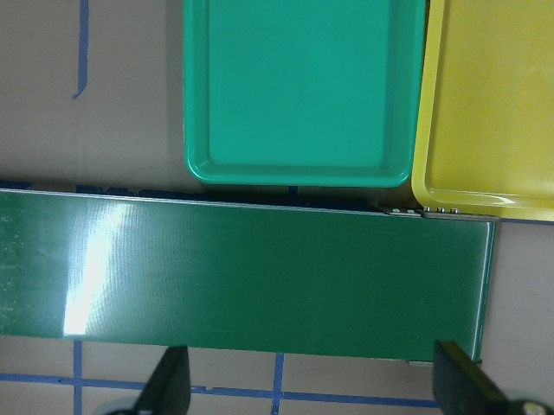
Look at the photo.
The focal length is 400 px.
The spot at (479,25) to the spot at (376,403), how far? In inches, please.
I'd say 18.1 inches.

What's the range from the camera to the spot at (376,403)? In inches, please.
I'd say 19.7 inches.

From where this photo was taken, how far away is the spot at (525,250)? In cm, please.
47.8 centimetres or so.

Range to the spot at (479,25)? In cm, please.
Maybe 44.3 centimetres.

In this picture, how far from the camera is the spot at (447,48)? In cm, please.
The depth is 44.6 centimetres.

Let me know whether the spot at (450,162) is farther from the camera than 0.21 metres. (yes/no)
Yes.

